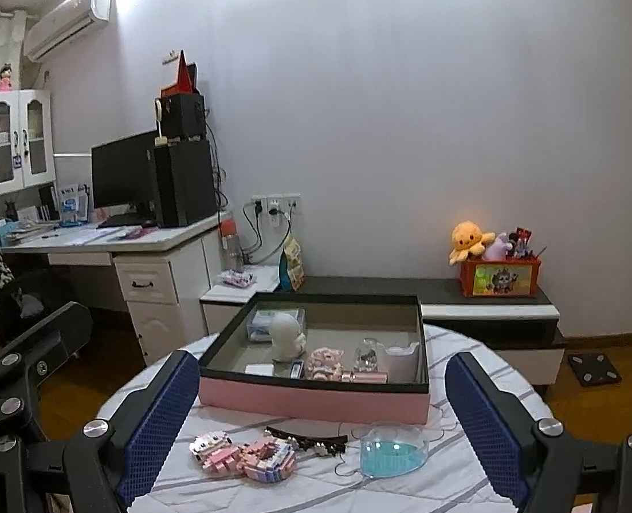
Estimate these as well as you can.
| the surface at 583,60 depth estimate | 4 ft |
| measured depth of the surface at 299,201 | 5 ft |
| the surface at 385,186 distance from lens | 5 ft |
